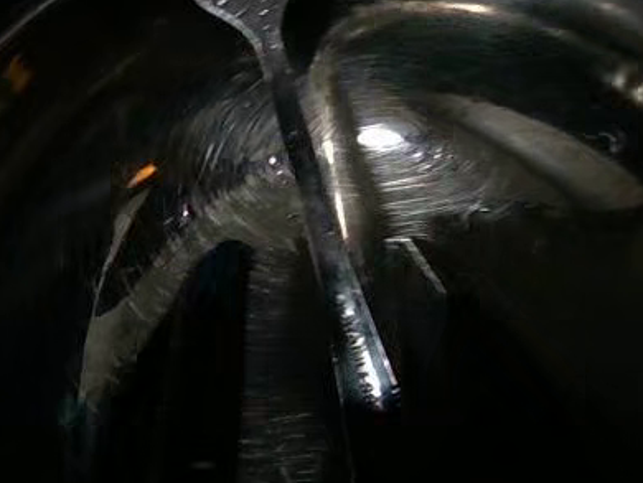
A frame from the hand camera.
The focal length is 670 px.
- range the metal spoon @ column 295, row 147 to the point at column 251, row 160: 2.5 centimetres.
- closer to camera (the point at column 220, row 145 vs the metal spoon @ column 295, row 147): The metal spoon @ column 295, row 147.
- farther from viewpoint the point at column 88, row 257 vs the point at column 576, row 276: The point at column 88, row 257.
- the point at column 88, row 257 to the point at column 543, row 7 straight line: 9.9 centimetres.
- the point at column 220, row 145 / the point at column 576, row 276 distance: 6.8 centimetres.
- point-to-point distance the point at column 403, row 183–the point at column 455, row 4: 3.5 centimetres.
